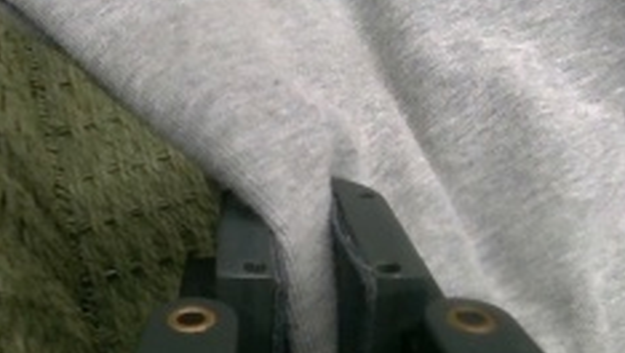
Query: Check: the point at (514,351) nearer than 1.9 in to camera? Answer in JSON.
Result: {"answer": false}
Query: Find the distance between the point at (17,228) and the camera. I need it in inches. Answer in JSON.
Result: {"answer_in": 5.7}
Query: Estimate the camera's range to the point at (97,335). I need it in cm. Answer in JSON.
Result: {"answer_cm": 20.8}
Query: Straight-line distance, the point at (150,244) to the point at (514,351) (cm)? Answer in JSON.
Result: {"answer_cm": 18.2}
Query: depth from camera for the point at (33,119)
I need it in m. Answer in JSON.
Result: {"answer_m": 0.214}
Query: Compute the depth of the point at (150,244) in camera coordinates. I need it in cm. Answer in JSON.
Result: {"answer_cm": 22.7}
